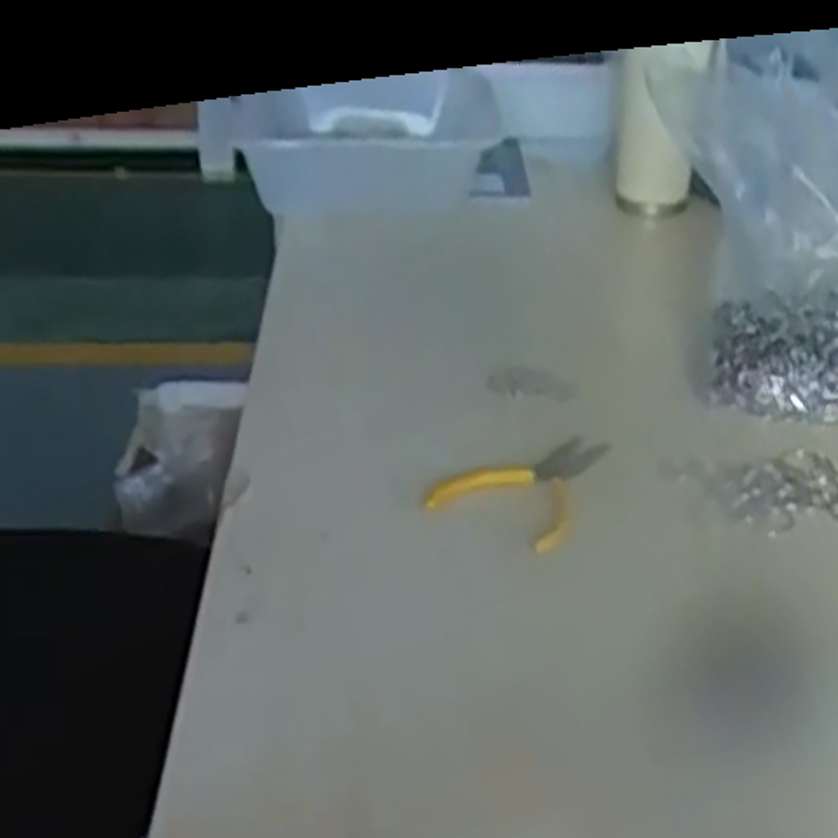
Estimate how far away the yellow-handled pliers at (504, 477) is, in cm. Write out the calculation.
Edge pixels: (430, 486), (562, 538)
True size across the line of sight ~ 7.5 cm
Size in the image = sqrt((562 - 430)**2 + (538 - 486)**2) = 142 px
Focal length ~ 1160 px
Distance = focal length * true size / size in the image = 1160 * 7.5 / 142 = 61.3 cm
